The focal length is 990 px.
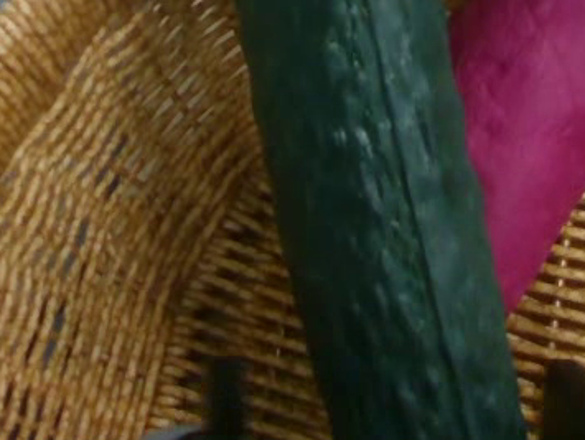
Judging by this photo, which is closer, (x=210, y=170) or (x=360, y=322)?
(x=360, y=322)

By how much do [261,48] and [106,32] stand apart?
56 millimetres

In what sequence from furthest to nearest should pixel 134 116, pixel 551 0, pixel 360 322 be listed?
pixel 134 116 > pixel 551 0 > pixel 360 322

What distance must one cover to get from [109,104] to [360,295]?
9.0cm

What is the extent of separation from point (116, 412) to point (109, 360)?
0.013m

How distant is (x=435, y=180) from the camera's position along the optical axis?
0.180 meters

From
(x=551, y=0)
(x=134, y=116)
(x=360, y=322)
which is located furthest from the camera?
(x=134, y=116)

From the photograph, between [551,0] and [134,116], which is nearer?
[551,0]

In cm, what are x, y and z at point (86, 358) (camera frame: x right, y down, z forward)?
(-5.0, 3.4, 23.8)

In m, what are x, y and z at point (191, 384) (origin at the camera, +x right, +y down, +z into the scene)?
(-0.025, 0.041, 0.249)

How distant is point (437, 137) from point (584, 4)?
0.059 meters

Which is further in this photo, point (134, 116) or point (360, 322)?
point (134, 116)

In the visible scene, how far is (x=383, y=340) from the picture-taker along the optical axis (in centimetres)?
17.9

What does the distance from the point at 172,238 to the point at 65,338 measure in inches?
1.50

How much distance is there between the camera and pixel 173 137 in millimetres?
251

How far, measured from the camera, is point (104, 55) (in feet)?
0.752

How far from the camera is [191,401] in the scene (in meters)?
0.247

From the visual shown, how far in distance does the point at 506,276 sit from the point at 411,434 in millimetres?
50

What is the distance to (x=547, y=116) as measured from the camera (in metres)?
0.214

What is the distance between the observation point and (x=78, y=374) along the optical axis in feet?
0.776

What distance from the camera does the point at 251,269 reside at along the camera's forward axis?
25.6 centimetres

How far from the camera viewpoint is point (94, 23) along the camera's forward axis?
0.733ft

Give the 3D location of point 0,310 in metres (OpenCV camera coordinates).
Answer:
(-0.066, 0.021, 0.223)
